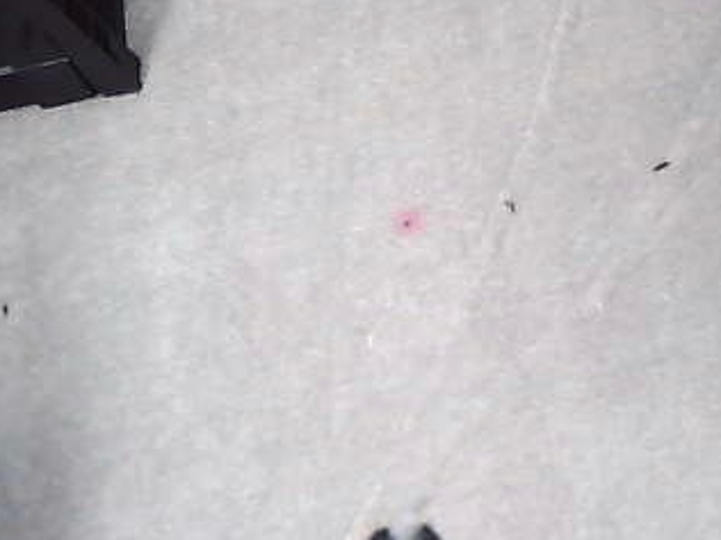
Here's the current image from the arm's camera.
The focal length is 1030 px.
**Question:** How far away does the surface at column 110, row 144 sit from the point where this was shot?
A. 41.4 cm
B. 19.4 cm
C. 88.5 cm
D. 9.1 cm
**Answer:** A.

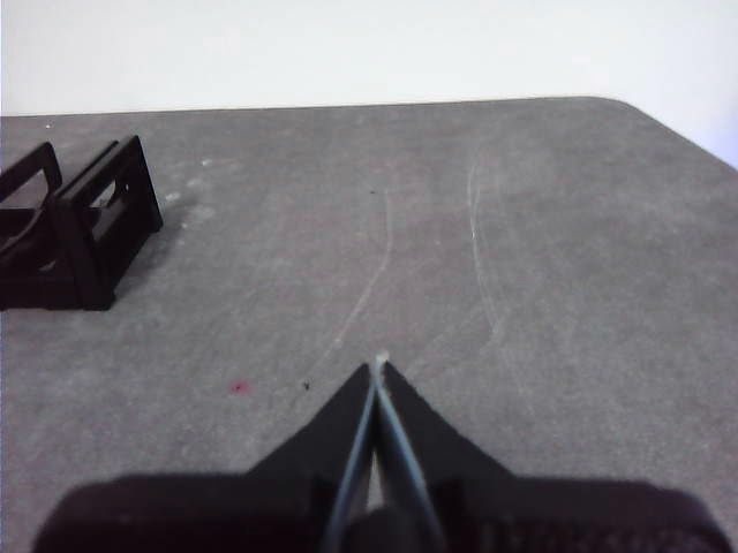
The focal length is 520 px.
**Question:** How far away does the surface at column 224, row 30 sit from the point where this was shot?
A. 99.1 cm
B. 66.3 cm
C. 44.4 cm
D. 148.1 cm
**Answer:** B.

